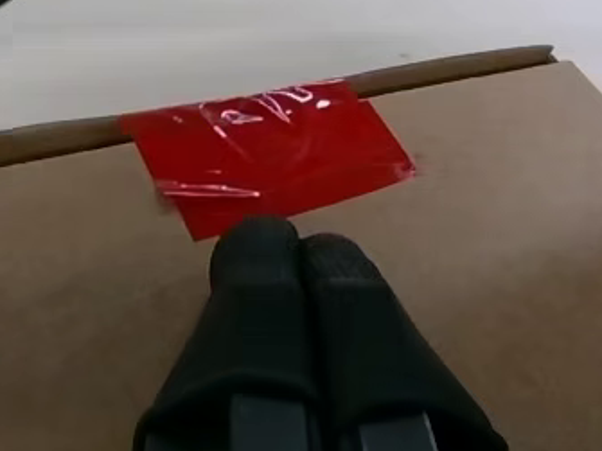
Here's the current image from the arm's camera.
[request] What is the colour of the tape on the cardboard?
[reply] The tape is red.
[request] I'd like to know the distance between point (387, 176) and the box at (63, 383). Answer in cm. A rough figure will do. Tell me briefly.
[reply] Roughly 7 cm in a straight line.
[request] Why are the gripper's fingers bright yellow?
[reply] The gripper's fingers are not yellow; they are black.
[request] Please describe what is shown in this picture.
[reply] The picture shows two dark gripper fingers in front of a brown cardboard surface with a piece of shiny red tape stuck along its edge, against a pale background.
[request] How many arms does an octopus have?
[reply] An octopus has eight arms.
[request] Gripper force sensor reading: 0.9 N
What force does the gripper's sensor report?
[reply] 0.9 N
